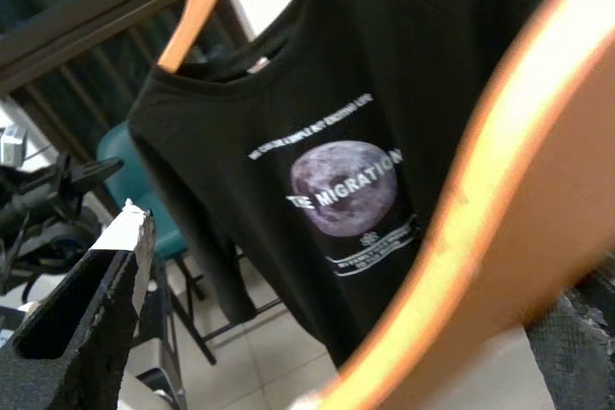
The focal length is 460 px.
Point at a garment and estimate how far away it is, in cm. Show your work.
Position in the image: (302, 149)
Edges: (216, 63), (445, 174)
Size in pixels = sqrt((445 - 216)^2 + (174 - 63)^2) = 254 px
Actual size: about 28.7 cm
Distance = focal length * actual size / size in pixels = 460 * 28.7 / 254 = 52.0 cm
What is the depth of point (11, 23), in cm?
133.9
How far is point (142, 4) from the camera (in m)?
1.457
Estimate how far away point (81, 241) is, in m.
0.622
